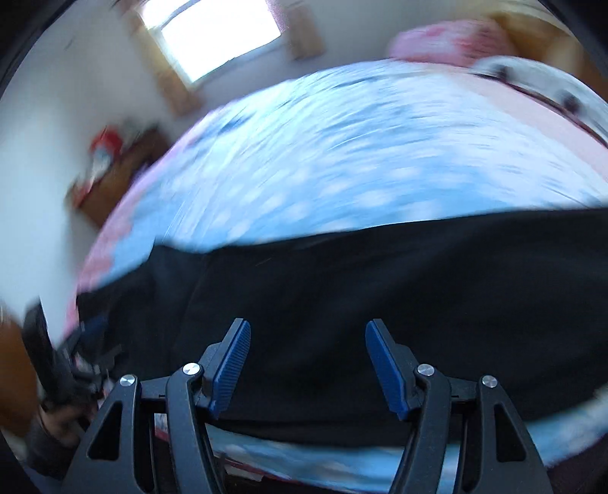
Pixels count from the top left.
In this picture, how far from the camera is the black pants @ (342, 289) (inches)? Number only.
6.9
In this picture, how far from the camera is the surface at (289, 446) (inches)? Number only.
5.0
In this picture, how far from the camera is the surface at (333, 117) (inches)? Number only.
16.3
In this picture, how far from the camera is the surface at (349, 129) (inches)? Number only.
14.2
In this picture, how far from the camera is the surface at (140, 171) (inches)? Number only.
67.0
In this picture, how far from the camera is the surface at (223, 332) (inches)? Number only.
7.8
